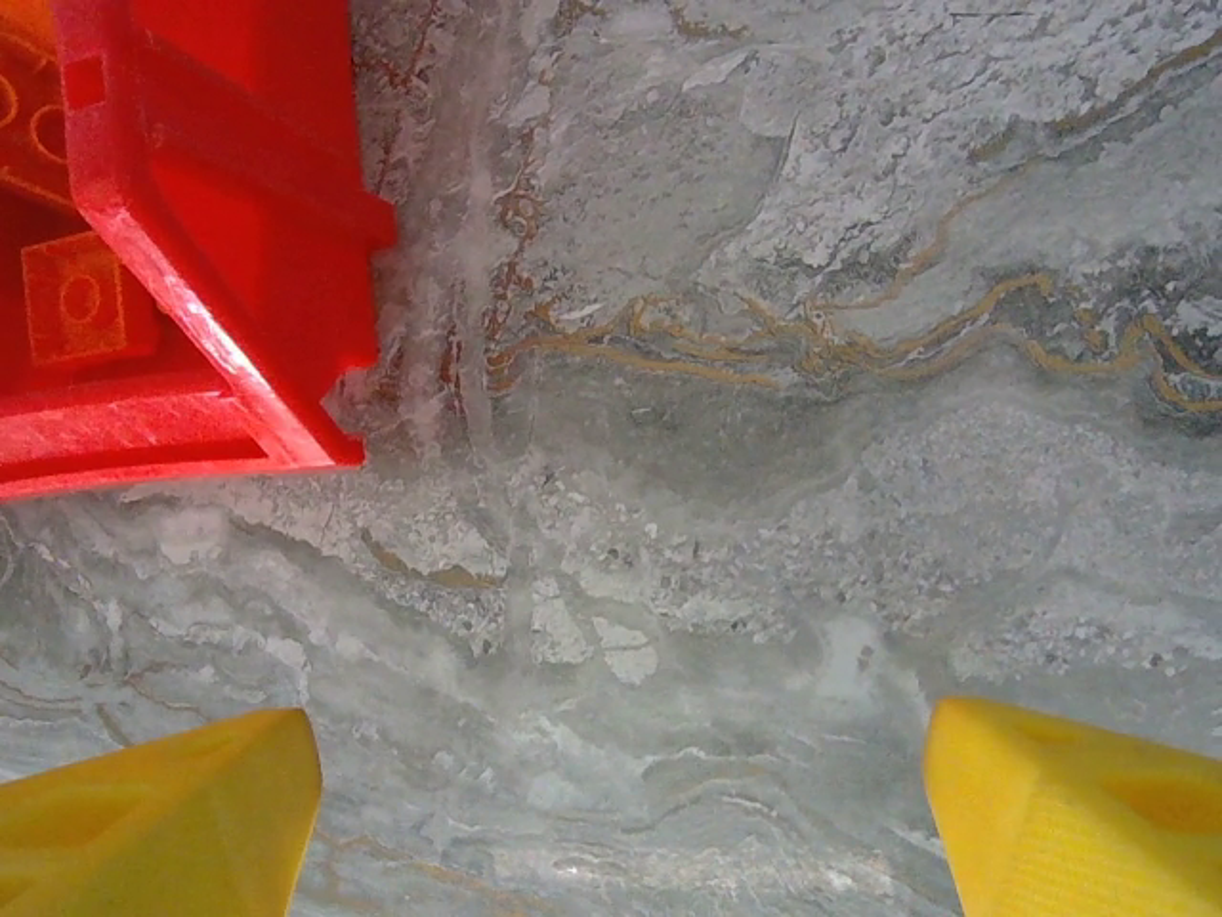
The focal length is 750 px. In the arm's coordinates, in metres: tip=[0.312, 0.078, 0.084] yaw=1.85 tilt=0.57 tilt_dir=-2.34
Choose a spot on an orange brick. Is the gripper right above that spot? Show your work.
Orange brick: at (77, 298)
Spot straight below the gripper: (720, 637)
Offset right in the image ≈ -0.160 m
Offset up in the image ≈ 0.084 m
Image right, in the arm's axes = (cos(yaw), sin(yaw)) = (cos(1.85), sin(1.85)) = (-0.276, 0.961)
Image up, in the arm's axes = (-sin(yaw), cos(yaw)) = (-0.961, -0.276)
Move = offset right × image right + offset up × image up = -0.160 × (-0.276, 0.961) + 0.084 × (-0.961, -0.276) = (-0.037, -0.177) m
Target = tip + move = (0.312, 0.078) + (-0.037, -0.177) = (0.275, -0.099) m
Distance to move = √((-0.037)² + (-0.177)²) = 0.181 m
Lined up (within 0.02 m)? 0.181 ≥ 0.02, so no
